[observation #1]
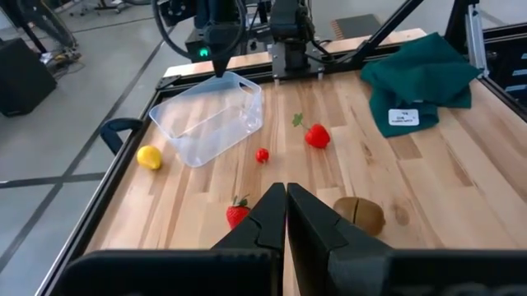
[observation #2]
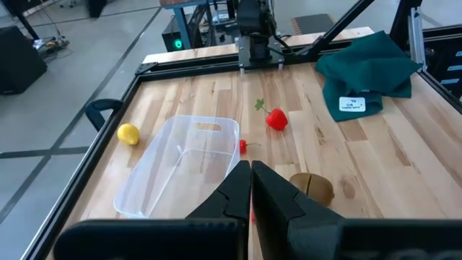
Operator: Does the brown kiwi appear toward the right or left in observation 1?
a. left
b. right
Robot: b
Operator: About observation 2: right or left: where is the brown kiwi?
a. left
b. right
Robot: b
